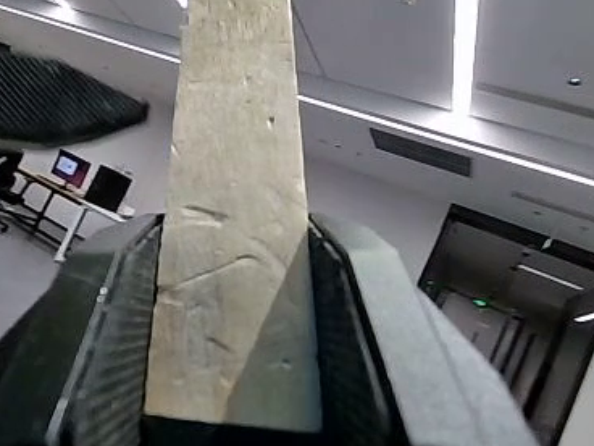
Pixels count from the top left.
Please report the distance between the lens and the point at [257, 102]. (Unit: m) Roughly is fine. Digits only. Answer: 0.11
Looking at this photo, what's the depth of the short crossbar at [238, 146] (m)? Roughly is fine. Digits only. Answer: 0.10
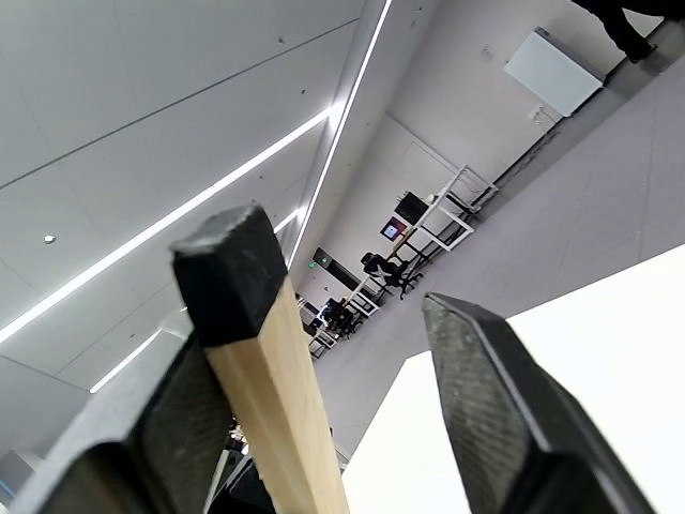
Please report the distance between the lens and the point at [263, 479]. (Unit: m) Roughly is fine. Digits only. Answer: 0.09
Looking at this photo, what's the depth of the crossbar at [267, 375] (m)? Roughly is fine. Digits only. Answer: 0.07
